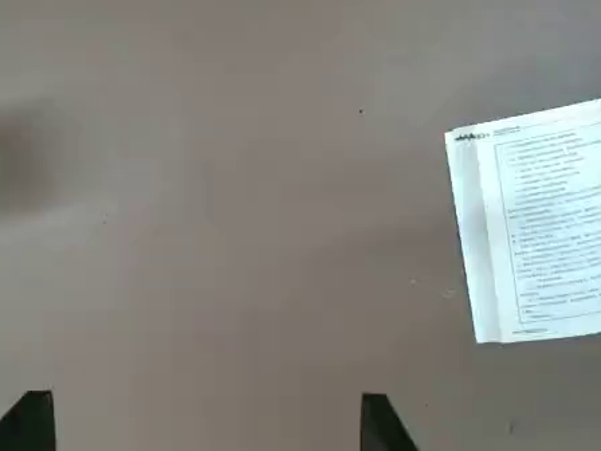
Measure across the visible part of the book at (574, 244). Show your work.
True size ≈ 23.7 cm
Opposite edges: (553, 109), (589, 333)
Apparent size = √((589 - 553)² + (333 - 109)²) = 227 px
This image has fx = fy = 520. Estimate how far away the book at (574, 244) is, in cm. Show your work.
Distance from the camera = focal length × true size / apparent size = 520 × 23.7 / 227 = 54.3 cm
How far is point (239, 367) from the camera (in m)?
0.586
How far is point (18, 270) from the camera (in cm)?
57.4
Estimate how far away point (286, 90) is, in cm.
55.2
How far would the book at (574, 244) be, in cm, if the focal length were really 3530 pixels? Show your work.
Distance from the camera = focal length × true size / apparent size = 3530 × 23.7 / 227 = 368.6 cm
